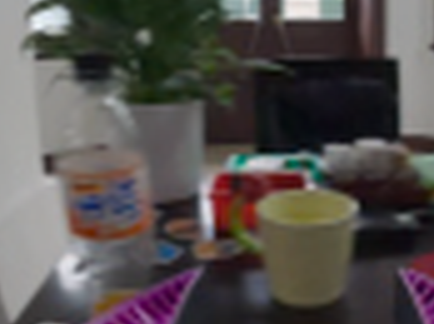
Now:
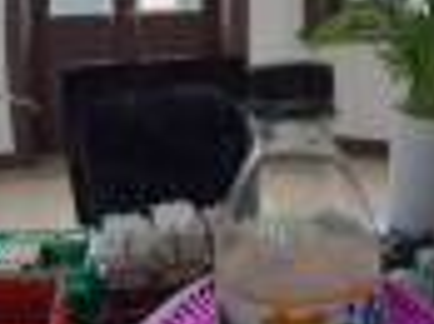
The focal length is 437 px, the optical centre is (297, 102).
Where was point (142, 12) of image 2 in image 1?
[286, 20]
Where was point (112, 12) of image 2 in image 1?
[258, 18]
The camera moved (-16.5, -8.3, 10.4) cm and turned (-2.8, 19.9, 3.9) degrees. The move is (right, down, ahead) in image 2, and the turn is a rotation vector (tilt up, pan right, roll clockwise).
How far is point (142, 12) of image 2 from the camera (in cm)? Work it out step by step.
Match in image 1: (286, 20)
Lens distortion: too large to triangulate
Estimated depth ≈ 326.8 cm
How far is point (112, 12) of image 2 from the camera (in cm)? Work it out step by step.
Match in image 1: (258, 18)
Lens distortion: too large to triangulate
Estimated depth ≈ 318.4 cm
